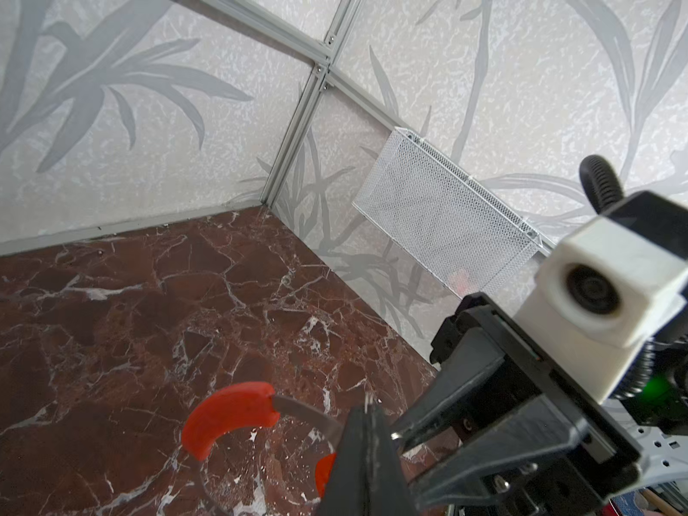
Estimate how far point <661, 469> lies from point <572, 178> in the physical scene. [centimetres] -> 44.4 cm
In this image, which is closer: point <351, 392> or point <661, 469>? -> point <661, 469>
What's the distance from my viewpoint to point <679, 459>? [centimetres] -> 30.0 cm
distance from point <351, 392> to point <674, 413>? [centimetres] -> 43.6 cm
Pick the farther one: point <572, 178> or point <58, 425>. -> point <572, 178>
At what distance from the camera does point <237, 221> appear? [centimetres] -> 71.9 cm
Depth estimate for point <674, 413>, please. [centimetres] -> 17.8 cm
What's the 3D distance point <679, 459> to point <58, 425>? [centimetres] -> 68.7 cm
